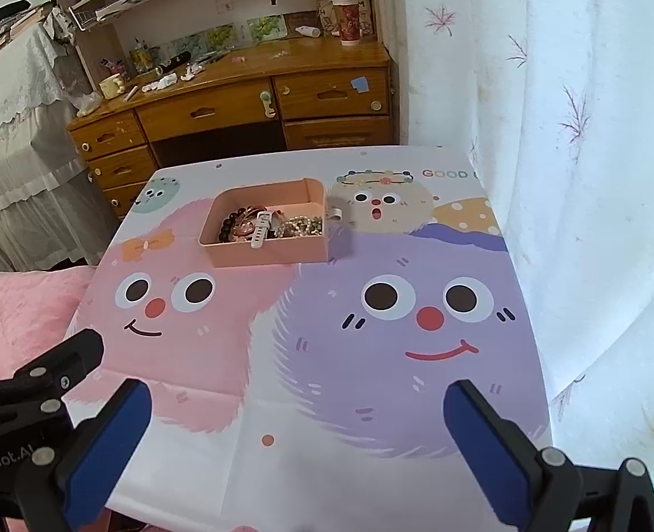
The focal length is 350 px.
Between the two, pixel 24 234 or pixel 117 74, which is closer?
pixel 117 74

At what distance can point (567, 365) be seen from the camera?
0.923 ft

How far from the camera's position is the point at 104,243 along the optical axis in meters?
1.369

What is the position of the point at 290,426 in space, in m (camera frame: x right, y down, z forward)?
(-0.035, 0.164, 0.328)

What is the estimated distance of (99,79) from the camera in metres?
1.097

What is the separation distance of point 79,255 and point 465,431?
5.881ft

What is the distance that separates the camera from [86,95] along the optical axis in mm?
977

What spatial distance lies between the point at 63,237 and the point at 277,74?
1256 mm

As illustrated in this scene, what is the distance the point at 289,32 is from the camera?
122.5 cm

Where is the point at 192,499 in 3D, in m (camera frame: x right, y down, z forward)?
(-0.133, 0.238, 0.277)

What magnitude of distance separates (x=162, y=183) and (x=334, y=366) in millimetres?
546

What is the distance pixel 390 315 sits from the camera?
0.404 m

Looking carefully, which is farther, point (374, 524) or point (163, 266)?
point (163, 266)

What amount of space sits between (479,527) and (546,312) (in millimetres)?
239

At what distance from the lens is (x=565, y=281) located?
0.292 m

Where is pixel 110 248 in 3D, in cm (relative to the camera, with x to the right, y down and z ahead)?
(-39.6, -3.6, 55.0)

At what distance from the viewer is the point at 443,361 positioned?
1.171ft

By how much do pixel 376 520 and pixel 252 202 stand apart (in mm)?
478

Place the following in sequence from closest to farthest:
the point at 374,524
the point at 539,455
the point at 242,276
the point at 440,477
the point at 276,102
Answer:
1. the point at 539,455
2. the point at 374,524
3. the point at 440,477
4. the point at 242,276
5. the point at 276,102

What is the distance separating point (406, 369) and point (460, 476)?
130 mm

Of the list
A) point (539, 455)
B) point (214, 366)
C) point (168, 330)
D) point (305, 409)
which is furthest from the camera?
point (168, 330)

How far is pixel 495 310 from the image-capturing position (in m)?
0.391

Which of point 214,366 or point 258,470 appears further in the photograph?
point 214,366
